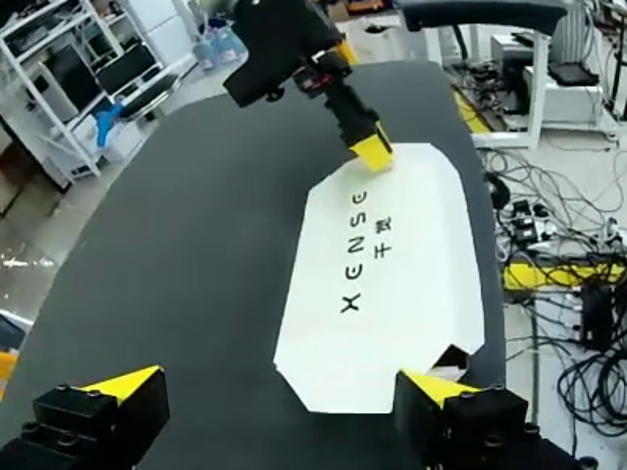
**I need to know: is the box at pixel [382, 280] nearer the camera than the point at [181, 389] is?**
Yep

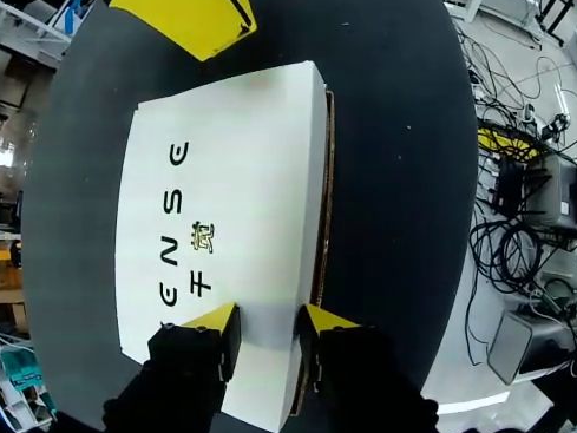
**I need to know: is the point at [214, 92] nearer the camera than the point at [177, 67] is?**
Yep

